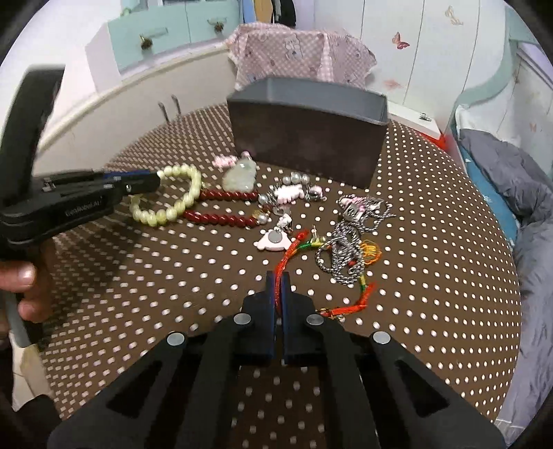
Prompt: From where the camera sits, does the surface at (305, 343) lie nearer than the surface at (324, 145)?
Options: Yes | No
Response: Yes

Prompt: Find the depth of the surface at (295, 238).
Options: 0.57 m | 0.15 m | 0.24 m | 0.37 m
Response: 0.15 m

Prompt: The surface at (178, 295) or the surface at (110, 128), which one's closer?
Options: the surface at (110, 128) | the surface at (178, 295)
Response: the surface at (178, 295)

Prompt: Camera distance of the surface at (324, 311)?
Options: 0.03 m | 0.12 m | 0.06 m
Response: 0.12 m

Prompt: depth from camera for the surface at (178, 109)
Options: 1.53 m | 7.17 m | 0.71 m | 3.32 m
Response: 0.71 m

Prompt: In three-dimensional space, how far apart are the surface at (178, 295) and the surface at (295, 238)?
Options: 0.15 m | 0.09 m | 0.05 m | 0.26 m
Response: 0.09 m

